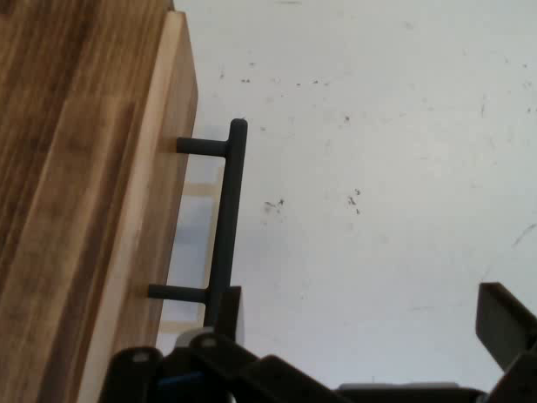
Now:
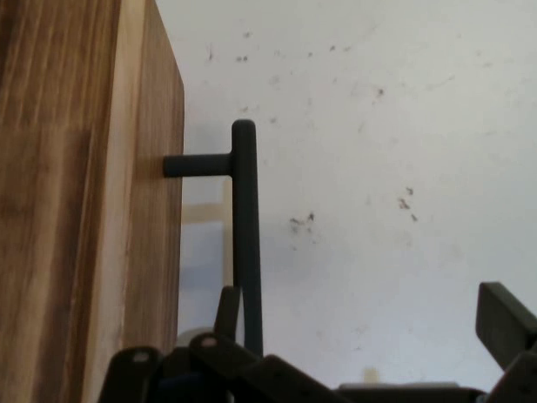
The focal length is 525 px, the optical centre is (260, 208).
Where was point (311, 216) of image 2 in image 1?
[281, 201]
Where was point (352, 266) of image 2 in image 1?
[307, 241]
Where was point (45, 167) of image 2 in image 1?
[102, 123]
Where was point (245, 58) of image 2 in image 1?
[248, 81]
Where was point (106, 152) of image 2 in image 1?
[143, 119]
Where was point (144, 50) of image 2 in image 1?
[177, 58]
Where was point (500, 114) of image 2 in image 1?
[433, 146]
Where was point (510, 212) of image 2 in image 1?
[429, 217]
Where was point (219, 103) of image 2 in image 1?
[223, 111]
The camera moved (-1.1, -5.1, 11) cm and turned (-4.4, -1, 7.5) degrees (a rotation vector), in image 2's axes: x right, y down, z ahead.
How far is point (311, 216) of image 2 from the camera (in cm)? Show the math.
Match in image 1: (281, 201)
Lens distortion: small
With the camera's turn undone = (281, 201) rotated by (4.4, 1, -7.5) degrees = (287, 157)
Shift in y = 157 − 216 = -59 px
Pixels from centre = 157 − 208 = -51 px
Depth = (focal length × move down − pixels from centre × move ahead) ÷ shift = (525 × (-5.1) − (-51) × 11) ÷ (-59) = (-2677.5 − (-561)) ÷ (-59) = -2116.5 ÷ (-59) = 35.9 cm
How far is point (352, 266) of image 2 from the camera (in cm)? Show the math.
Match in image 1: (307, 241)
Lens distortion: small
With the camera's turn undone = (307, 241) rotated by (4.4, 1, -7.5) degrees = (317, 194)
Shift in y = 194 − 266 = -72 px
Pixels from centre = 194 − 208 = -14 px
Depth = (focal length × move down − pixels from centre × move ahead) ÷ shift = (525 × (-5.1) − (-14) × 11) ÷ (-72) = (-2677.5 − (-154)) ÷ (-72) = -2523.5 ÷ (-72) = 35.0 cm
